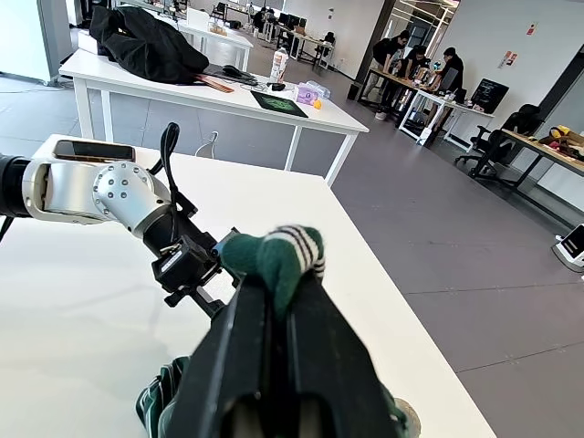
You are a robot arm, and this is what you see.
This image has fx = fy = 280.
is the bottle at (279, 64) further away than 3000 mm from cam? Nope.
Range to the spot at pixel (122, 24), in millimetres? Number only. 1012
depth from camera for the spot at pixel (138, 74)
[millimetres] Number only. 1019
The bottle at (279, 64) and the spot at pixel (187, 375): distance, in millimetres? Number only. 1611
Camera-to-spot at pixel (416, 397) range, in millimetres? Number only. 398
